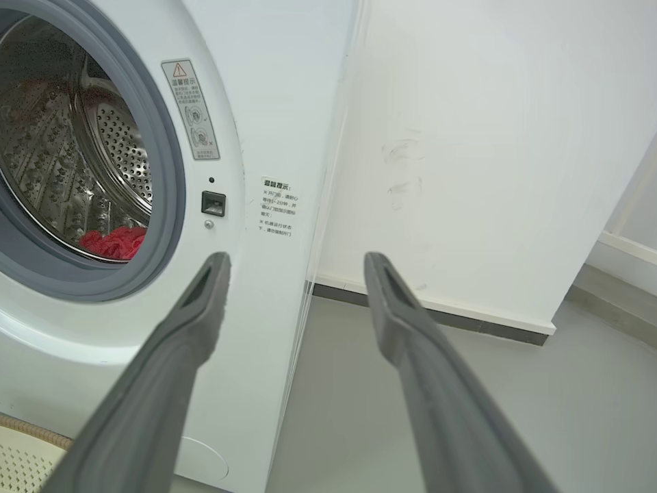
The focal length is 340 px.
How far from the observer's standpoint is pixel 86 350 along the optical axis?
1.366 feet

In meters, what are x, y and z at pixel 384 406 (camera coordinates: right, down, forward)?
(0.118, 0.344, 0.745)

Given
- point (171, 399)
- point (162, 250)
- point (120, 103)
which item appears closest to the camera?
point (171, 399)

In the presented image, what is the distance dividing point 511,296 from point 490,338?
143mm

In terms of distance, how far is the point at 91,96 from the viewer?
25.31 inches

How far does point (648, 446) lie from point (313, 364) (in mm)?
766

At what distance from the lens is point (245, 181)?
283 millimetres

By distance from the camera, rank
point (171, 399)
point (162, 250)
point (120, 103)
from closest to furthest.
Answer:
1. point (171, 399)
2. point (162, 250)
3. point (120, 103)

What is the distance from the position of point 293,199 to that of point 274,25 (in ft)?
0.420

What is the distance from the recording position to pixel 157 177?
305mm

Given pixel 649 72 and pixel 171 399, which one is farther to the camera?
pixel 649 72

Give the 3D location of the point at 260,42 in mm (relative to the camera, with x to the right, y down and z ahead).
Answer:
(-49, -147, 237)

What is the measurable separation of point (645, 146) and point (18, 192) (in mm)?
1228

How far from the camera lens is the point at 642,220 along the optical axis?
4.405 ft

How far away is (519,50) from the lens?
2.451 feet

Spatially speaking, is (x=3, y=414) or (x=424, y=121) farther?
(x=424, y=121)

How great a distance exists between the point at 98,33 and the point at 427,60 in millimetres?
701

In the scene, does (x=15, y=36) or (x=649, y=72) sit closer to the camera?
(x=15, y=36)

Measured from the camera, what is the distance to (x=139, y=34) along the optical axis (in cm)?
25.6

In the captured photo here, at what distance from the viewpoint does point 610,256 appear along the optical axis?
1449 mm

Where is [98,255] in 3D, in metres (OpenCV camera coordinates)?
(-0.347, 0.013, 0.475)

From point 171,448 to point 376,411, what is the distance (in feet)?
2.435

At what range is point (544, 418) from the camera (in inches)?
31.59
